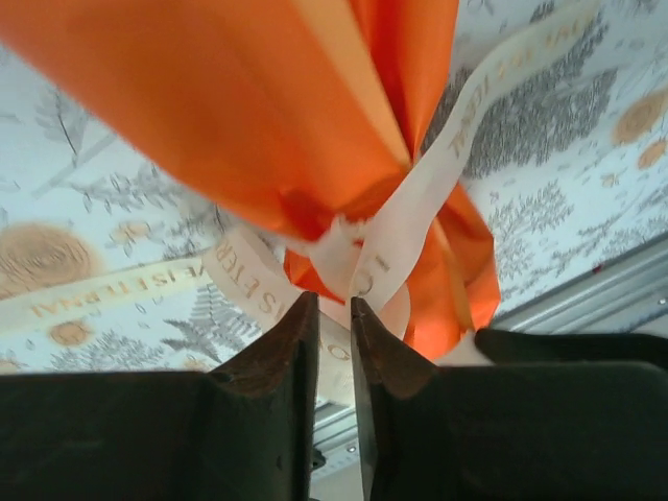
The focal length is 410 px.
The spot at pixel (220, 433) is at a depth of 3.9 centimetres.
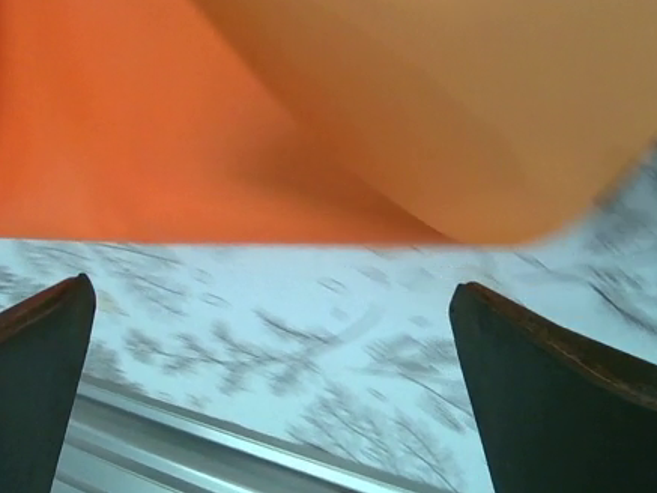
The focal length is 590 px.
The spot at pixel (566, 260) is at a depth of 18.3 centimetres.
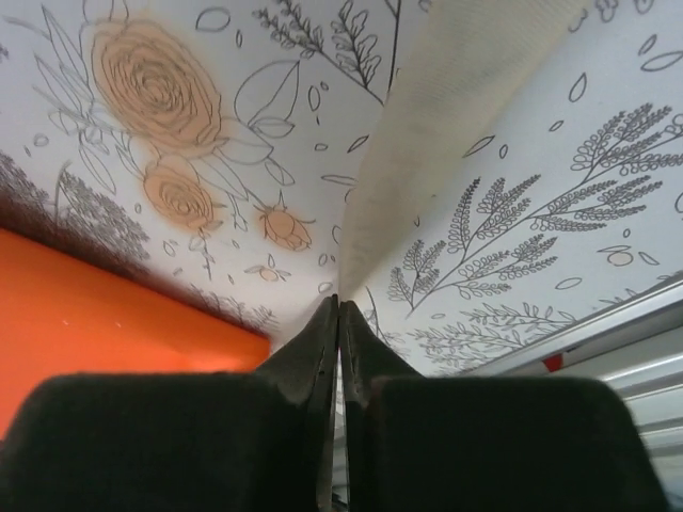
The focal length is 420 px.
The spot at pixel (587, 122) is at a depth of 9.1 centimetres.
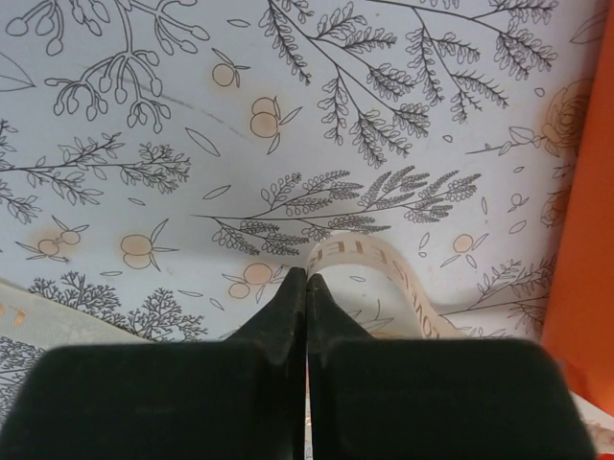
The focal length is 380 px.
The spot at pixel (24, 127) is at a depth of 11.8 centimetres.
